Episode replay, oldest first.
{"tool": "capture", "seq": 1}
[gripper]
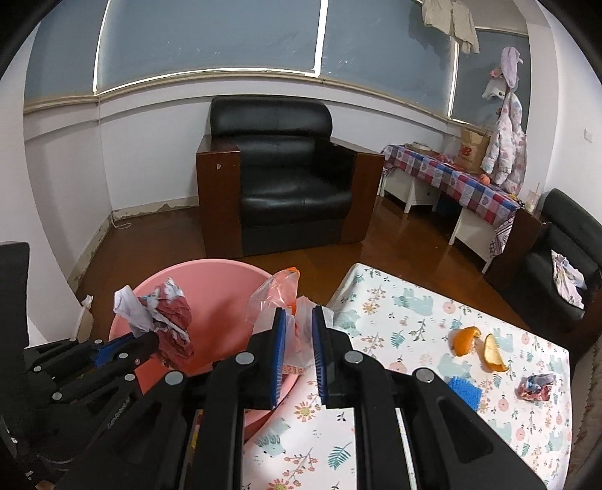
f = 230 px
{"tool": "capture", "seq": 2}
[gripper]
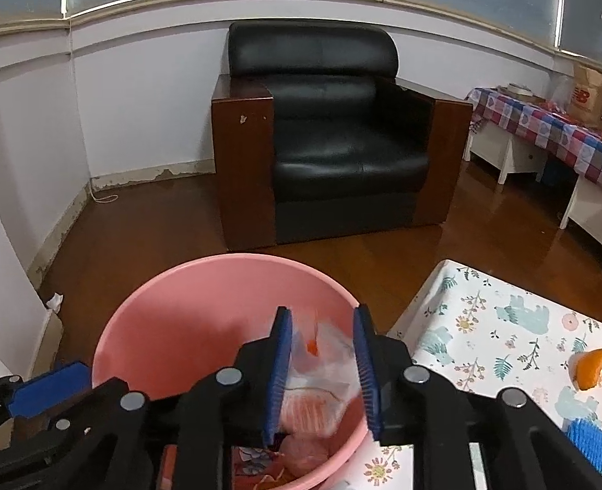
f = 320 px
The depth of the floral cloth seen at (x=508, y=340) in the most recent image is 255 mm.
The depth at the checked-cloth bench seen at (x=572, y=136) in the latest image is 1058 mm.
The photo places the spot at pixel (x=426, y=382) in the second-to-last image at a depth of 62 mm.
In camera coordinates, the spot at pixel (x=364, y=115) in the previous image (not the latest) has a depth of 1586 mm.
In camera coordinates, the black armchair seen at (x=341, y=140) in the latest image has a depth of 1107 mm.
